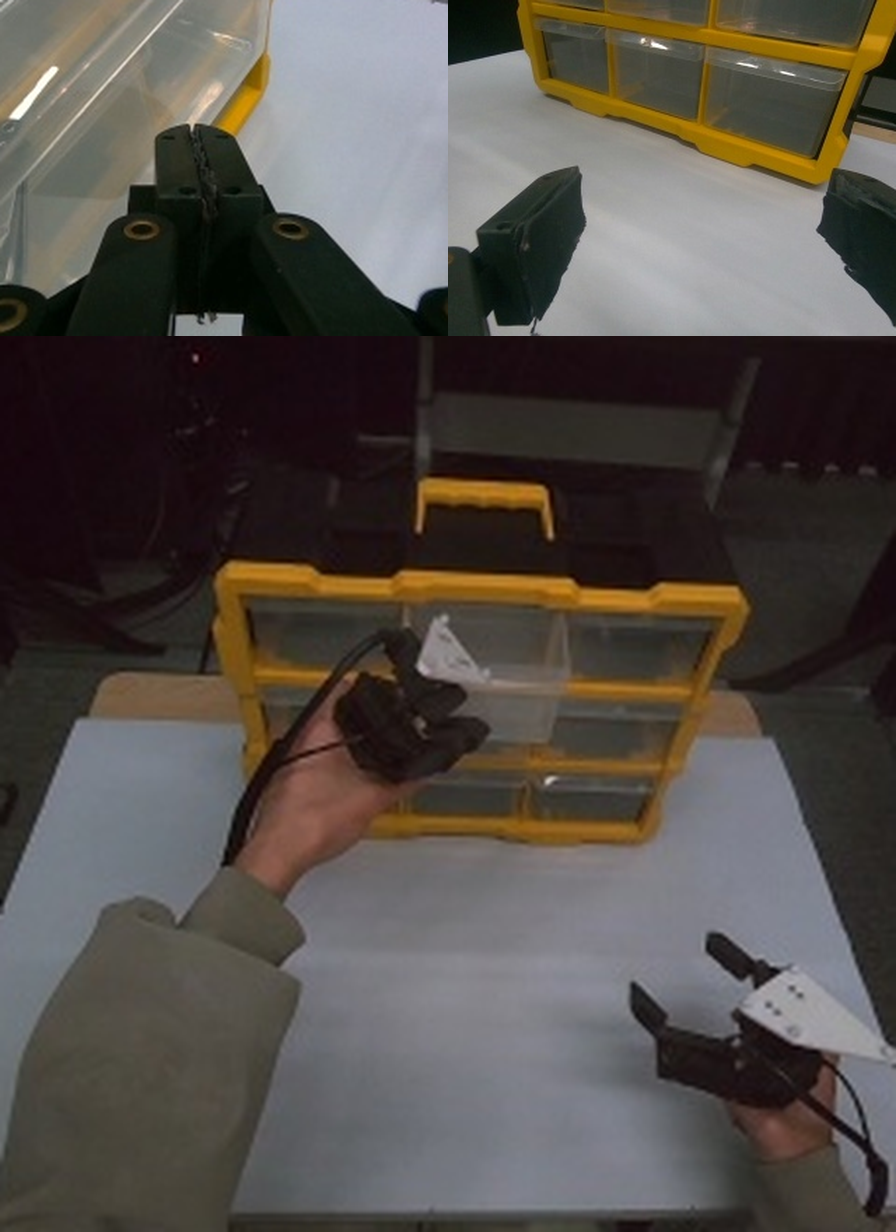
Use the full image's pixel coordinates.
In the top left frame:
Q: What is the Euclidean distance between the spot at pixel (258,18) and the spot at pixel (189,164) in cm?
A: about 22.6 centimeters
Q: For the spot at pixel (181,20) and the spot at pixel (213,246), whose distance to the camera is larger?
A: the spot at pixel (181,20)
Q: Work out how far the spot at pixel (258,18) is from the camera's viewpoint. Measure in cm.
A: about 29.5 centimeters
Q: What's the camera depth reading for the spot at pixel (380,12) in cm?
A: about 44.6 centimeters
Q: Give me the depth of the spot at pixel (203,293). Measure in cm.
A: about 8.6 centimeters
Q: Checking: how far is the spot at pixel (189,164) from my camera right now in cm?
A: about 9.5 centimeters
